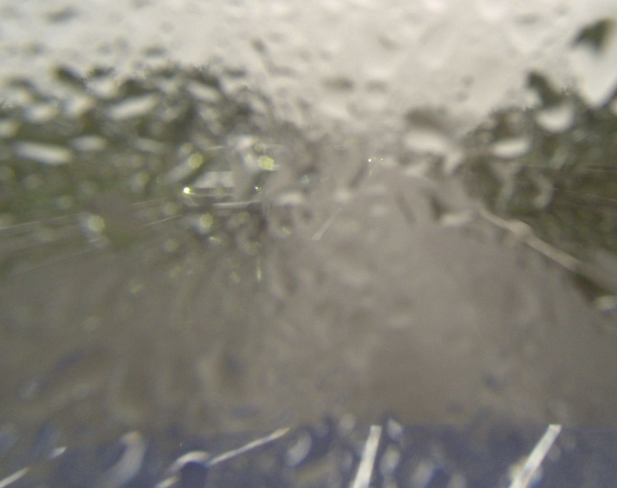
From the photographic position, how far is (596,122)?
69727 millimetres

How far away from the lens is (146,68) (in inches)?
2203

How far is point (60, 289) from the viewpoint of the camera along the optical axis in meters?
7.62

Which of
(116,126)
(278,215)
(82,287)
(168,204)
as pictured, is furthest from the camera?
(116,126)

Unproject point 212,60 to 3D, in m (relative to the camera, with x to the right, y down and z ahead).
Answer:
(-11.99, -23.79, 67.25)

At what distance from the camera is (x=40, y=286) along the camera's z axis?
7.87 metres

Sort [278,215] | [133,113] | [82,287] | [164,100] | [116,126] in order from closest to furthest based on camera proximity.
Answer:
[82,287] → [278,215] → [116,126] → [133,113] → [164,100]

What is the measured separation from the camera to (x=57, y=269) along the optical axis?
925 centimetres

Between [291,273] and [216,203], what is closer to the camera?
[291,273]

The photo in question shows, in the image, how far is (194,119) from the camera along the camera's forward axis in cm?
5621

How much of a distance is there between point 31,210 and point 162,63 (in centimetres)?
3957

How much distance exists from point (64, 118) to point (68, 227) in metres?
22.1

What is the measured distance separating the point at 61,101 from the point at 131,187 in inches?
500

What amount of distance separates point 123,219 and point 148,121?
1313 inches

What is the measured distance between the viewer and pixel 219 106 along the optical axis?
6294 cm

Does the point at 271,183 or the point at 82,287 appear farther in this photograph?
the point at 271,183

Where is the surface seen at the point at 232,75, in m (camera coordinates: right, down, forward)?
(-9.58, -22.14, 68.21)

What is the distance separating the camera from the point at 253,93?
76323 mm

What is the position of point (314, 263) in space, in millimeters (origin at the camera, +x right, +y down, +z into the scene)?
(149, 252, 8252)

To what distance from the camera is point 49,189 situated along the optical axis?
27675mm

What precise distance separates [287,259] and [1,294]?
3.81 metres

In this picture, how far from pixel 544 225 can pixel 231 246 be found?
21.4 feet

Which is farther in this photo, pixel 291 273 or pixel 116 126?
pixel 116 126
